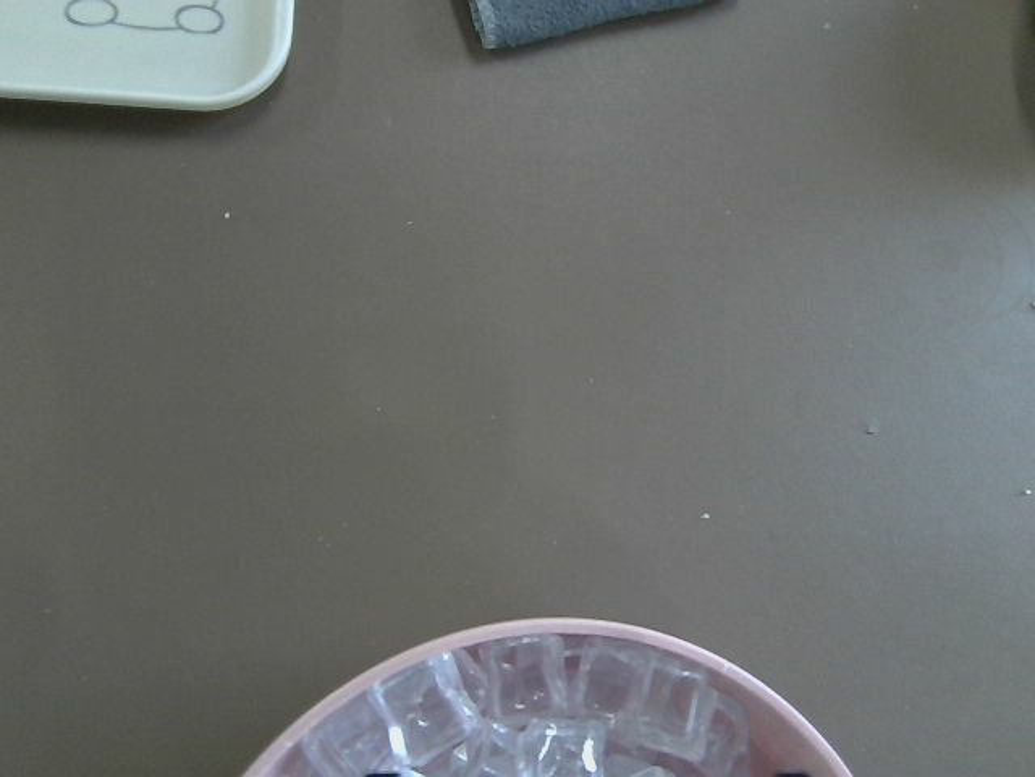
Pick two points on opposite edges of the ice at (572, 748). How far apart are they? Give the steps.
Real span ≈ 2.5 cm
Edges: (519, 748), (604, 748)
Span in the image = 604 - 519 = 85 px
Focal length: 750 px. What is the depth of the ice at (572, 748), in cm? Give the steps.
Distance = focal length · real span / span in the image = 750 · 2.5 / 85 = 22.1 cm
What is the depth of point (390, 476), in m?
0.285
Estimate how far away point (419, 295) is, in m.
0.294
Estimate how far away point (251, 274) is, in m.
0.286
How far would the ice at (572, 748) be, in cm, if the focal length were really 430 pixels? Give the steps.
Distance = focal length · real span / span in the image = 430 · 2.5 / 85 = 12.6 cm
